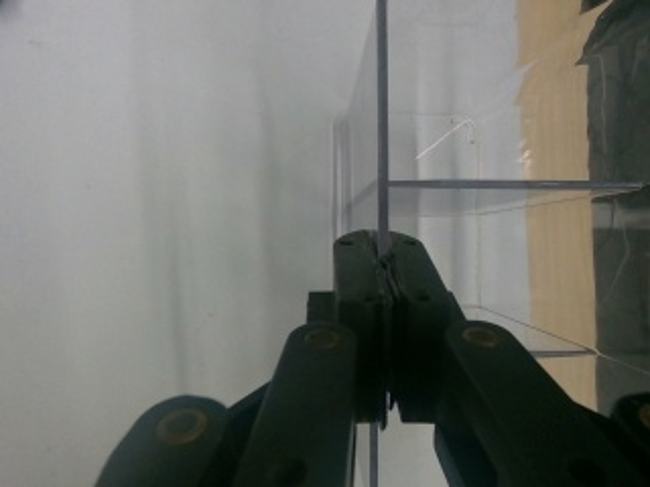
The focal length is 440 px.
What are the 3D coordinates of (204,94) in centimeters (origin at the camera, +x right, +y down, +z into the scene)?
(-4.5, -5.6, 16.5)

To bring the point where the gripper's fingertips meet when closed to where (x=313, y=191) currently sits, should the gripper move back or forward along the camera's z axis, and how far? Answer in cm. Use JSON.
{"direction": "forward", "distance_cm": 7.4}

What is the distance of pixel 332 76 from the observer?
0.622 feet

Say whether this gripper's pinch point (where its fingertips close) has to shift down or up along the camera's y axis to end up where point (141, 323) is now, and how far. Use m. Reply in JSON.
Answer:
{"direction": "down", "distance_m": 0.022}

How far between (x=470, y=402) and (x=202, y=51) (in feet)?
0.51

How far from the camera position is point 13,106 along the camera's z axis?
138 millimetres

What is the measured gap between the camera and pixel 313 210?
0.19 m

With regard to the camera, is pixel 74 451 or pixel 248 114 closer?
pixel 74 451

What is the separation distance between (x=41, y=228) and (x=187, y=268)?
0.05 meters

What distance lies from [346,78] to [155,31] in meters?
0.08

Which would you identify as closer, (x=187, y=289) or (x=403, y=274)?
(x=403, y=274)

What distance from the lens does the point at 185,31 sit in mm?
162

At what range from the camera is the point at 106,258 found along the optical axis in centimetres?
15.0

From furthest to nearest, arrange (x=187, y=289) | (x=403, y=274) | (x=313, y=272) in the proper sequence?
(x=313, y=272)
(x=187, y=289)
(x=403, y=274)

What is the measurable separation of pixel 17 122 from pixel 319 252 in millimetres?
114

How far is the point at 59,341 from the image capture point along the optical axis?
0.14 metres

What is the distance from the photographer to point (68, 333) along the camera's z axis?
0.14 meters

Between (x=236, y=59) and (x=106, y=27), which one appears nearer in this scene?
(x=106, y=27)

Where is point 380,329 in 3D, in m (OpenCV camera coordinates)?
(0.010, 0.016, 0.080)

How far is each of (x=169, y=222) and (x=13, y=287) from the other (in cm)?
5.1

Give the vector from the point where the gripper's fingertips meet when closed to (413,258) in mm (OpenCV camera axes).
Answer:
(7, -3, -20)

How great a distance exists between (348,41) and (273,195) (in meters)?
0.08

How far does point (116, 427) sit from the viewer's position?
0.15 meters

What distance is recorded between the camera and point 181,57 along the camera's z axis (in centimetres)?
16.1

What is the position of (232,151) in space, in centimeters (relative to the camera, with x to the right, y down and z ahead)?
(-3.5, -3.5, 17.0)

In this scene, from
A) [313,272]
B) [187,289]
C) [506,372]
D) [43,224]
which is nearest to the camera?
[506,372]

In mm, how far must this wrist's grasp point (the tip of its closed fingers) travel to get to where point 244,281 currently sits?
74
